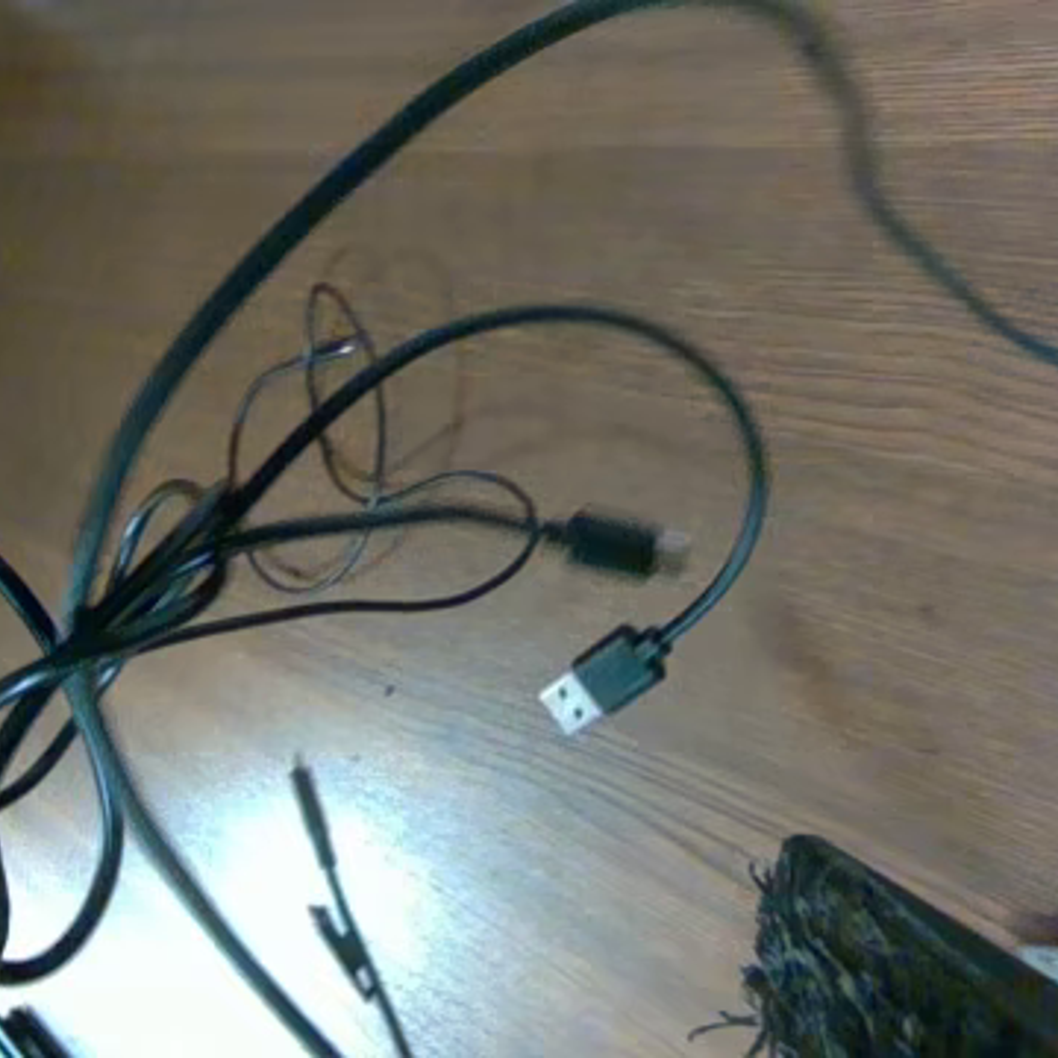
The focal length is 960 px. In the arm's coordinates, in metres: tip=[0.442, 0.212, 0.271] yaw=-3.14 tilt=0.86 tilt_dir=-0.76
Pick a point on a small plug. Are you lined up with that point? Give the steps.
Small plug: at (615, 671)
Where the gripper would land, going straight down: (954, 720)
Gap right in the picture ≈ -0.040 m
Gap up in the picture ≈ 0.017 m
Picture right, in the arm's axes = (cos(yaw), sin(yaw)) = (cos(-3.14), sin(-3.14)) = (-1.000, -0.002)
Picture up, in the arm's axes = (-sin(yaw), cos(yaw)) = (0.002, -1.000)
Move = gap right · picture right + gap up · picture up = -0.040 · (-1.000, -0.002) + 0.017 · (0.002, -1.000) = (0.040, -0.017) m
Goal = tip + move = (0.442, 0.212) + (0.040, -0.017) = (0.482, 0.195) m
Length of the move = √(0.040² + (-0.017)²) = 0.043 m
Lined up (within 0.02 m)? 0.043 ≥ 0.02, so no
